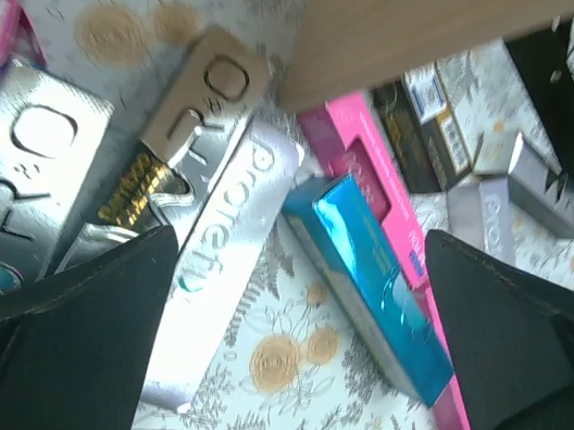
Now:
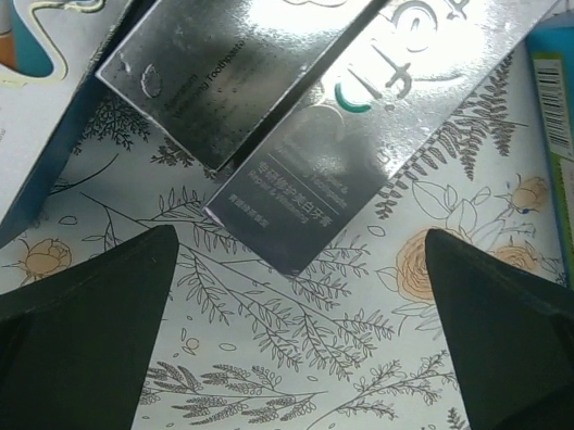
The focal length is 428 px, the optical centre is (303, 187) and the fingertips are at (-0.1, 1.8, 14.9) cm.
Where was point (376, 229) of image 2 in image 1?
[230, 354]
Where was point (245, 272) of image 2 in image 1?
[146, 426]
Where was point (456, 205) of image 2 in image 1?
[275, 318]
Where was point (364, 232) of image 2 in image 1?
[223, 359]
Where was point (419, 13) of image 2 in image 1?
[215, 229]
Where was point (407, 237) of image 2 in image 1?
[251, 351]
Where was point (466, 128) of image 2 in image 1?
[265, 268]
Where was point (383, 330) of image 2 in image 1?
[257, 425]
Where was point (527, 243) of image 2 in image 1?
[327, 323]
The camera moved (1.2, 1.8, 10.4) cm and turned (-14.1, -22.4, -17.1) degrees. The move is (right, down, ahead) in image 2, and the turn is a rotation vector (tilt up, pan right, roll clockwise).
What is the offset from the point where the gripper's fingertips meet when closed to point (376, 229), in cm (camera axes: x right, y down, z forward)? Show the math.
Same point in image 1: (230, 354)
Lens distortion: small, but the parallax is too slight for a reliable depth
Depth by eye ≈ 19.6 cm
Right of the camera = (x − centre x) × depth / focal length = (376 − 303) × 19.6 / 428 = 3.3 cm
Down from the camera = (y − centre y) × depth / focal length = (229 − 187) × 19.6 / 428 = 1.9 cm
Offset = (right, down, depth) − fingertips = (3.3, 1.9, 19.6) − (-0.1, 1.8, 14.9) = (3.4, 0.1, 4.7) cm
Between the fingers? no
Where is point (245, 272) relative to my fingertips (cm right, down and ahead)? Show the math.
Same point in image 1: (146, 426)
Lens distortion: too large to triangulate
Depth by eye ≈ 19.2 cm
Right of the camera = (x − centre x) × depth / focal length = (245 − 303) × 19.2 / 428 = -2.6 cm
Down from the camera = (y − centre y) × depth / focal length = (272 − 187) × 19.2 / 428 = 3.8 cm
Offset = (right, down, depth) − fingertips = (-2.6, 3.8, 19.2) − (-0.1, 1.8, 14.9) = (-2.5, 2.0, 4.3) cm
Between the fingers? no
